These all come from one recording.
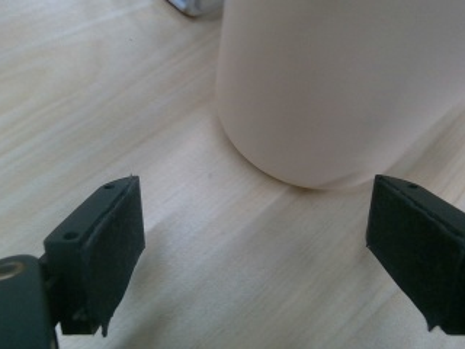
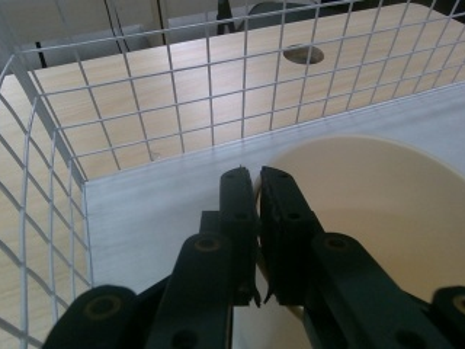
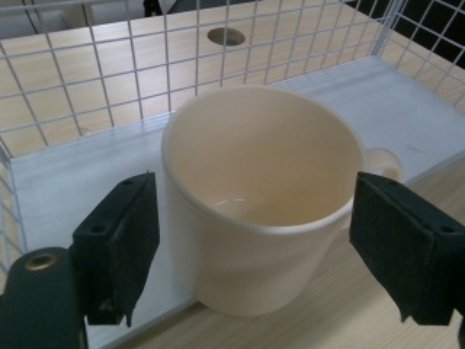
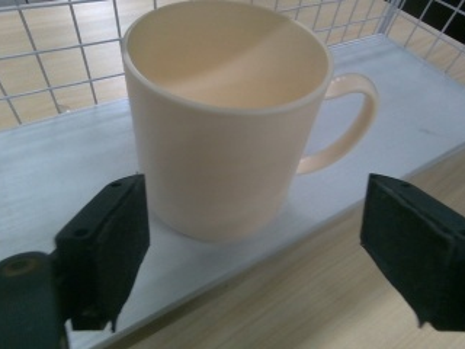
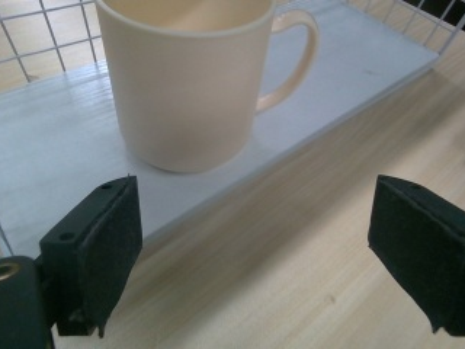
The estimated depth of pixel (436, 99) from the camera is 30cm.
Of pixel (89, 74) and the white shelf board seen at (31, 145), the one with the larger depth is pixel (89, 74).
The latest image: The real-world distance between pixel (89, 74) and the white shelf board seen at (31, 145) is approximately 8cm.
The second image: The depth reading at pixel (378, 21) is 46cm.
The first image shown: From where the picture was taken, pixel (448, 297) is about 7cm away.
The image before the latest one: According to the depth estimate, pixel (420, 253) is 7cm from the camera.
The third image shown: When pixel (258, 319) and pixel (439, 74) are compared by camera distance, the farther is pixel (439, 74).
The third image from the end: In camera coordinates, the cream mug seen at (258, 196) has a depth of 21cm.
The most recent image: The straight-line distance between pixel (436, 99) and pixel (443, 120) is 3cm.
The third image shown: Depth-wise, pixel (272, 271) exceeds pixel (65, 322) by 9cm.
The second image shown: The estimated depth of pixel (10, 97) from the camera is 33cm.
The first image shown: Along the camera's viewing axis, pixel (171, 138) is 14cm out.
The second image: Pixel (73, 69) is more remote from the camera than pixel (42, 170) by 11cm.
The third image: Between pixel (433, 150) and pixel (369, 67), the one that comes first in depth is pixel (433, 150).
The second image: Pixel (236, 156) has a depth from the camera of 25cm.
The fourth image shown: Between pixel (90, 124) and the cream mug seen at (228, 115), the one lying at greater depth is pixel (90, 124).
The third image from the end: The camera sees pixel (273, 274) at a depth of 14cm.
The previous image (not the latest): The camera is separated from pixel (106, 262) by 7cm.
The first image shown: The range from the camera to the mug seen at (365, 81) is 8cm.
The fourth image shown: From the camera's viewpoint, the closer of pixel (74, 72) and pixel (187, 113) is pixel (187, 113).
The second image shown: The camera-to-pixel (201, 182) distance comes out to 23cm.
